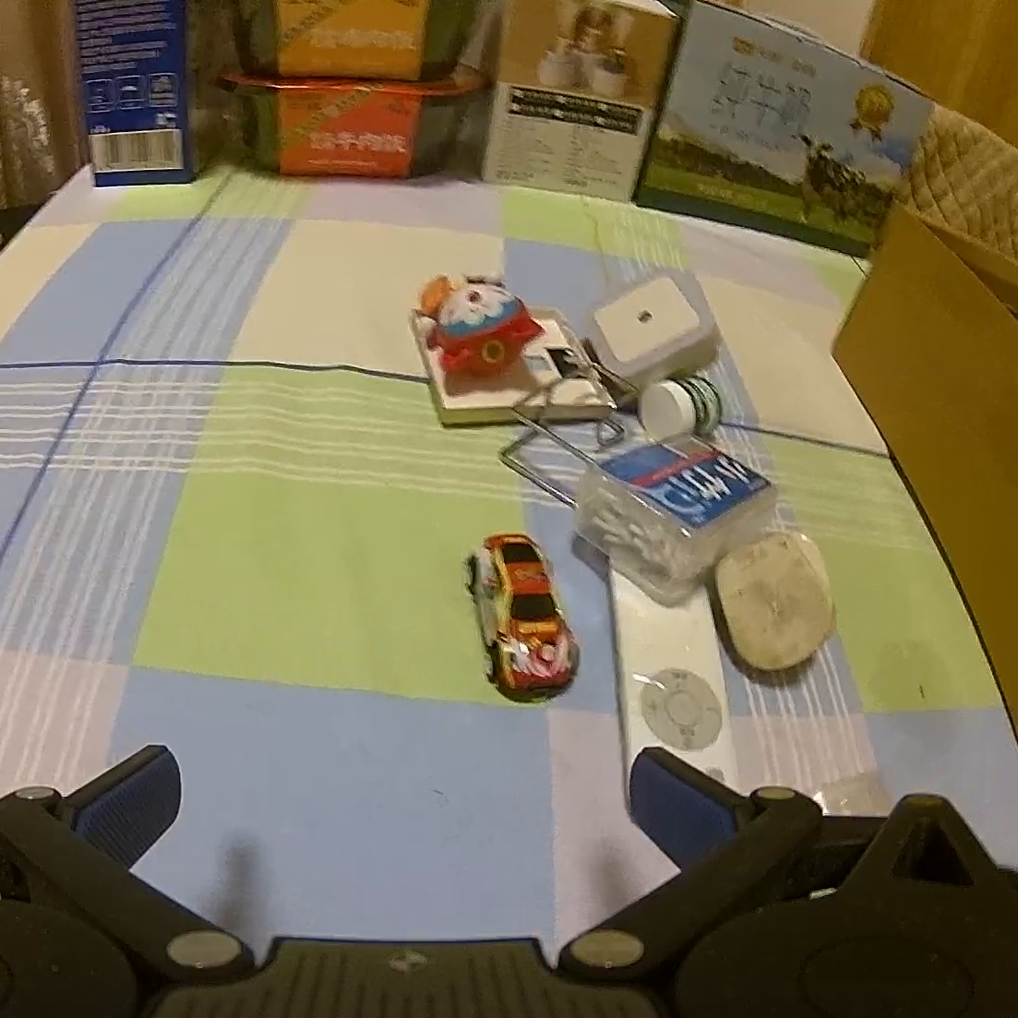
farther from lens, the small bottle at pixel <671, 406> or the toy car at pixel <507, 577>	the small bottle
